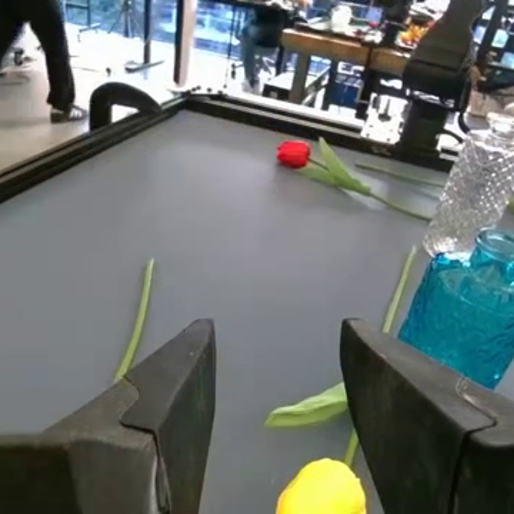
how much left or right till im lined up with the yellow tulip at <324, 490>
Reply in plain English.
Answer:
For the fingers to line up with the yellow tulip at <324, 490>, the hand should shift 0.028 m right.
Determine, in the wrist camera frame, whether the TCP must shift up or down to point straight at the yellow tulip at <324, 490>. Reply in plain English.
Answer:
For the fingers to point right at the yellow tulip at <324, 490>, the wrist-cam view says move down.
